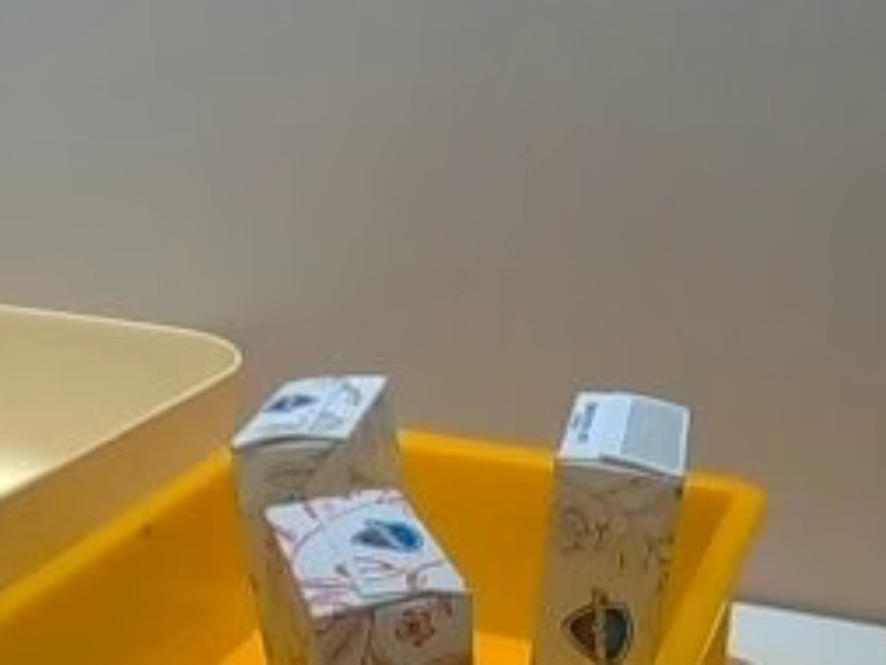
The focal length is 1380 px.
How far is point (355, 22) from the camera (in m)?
0.51
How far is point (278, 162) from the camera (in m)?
0.54
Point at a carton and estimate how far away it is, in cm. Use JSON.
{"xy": [621, 463], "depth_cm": 37.2}
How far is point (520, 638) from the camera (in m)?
0.49
